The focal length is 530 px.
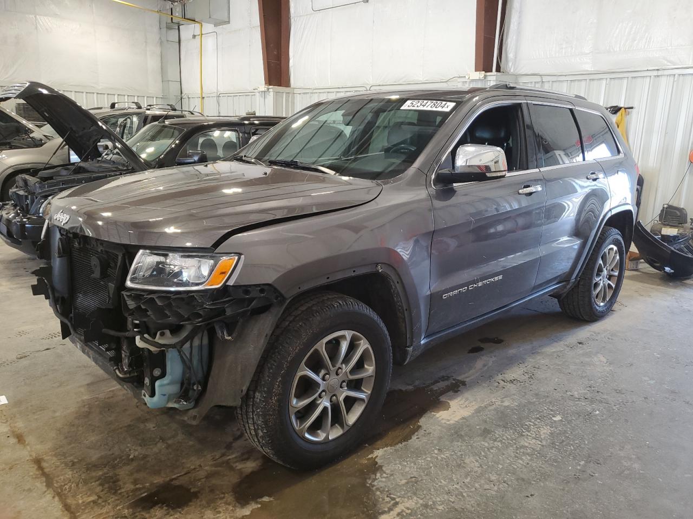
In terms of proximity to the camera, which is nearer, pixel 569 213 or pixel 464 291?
pixel 464 291

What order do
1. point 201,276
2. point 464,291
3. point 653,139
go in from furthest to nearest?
point 653,139 > point 464,291 > point 201,276

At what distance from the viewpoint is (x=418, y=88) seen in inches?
134

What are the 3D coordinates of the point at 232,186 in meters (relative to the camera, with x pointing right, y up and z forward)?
(-0.54, 0.34, 2.48)

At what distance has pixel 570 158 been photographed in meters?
3.73

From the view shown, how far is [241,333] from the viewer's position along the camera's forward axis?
2.09 meters

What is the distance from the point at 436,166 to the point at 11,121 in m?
7.49

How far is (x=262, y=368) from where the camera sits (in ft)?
7.02

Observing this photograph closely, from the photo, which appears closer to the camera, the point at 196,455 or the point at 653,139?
the point at 196,455

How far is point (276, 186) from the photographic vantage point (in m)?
2.50

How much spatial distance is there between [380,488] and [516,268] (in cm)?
161

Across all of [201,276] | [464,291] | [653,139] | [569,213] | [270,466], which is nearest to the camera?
[201,276]

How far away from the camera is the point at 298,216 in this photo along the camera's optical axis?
7.28 feet

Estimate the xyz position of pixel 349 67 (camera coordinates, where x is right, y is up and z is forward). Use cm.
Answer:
(6, 412, 1136)

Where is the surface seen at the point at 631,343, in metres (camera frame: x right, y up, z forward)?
(2.20, -0.65, 4.08)

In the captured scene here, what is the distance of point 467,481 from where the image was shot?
2398mm

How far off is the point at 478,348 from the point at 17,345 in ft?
10.8

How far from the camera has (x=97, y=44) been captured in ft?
49.4

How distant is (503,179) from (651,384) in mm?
1682

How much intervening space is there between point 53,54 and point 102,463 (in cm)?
1509

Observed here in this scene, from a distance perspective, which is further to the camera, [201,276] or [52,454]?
[52,454]

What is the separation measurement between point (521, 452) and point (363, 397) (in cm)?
85

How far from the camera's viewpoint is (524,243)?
3.28m
